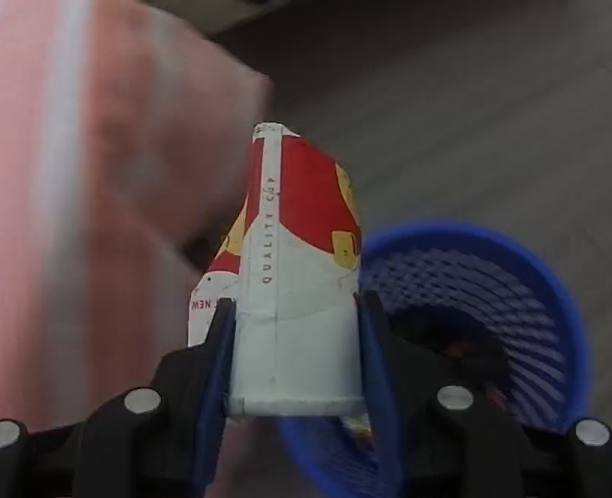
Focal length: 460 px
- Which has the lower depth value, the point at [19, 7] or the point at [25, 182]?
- The point at [25, 182], by the look of it.
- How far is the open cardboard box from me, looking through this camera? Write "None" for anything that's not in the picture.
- None
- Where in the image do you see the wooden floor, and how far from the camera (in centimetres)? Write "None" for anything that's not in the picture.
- [595, 98], 72.4cm
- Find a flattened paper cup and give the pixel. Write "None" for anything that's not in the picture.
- [294, 293]
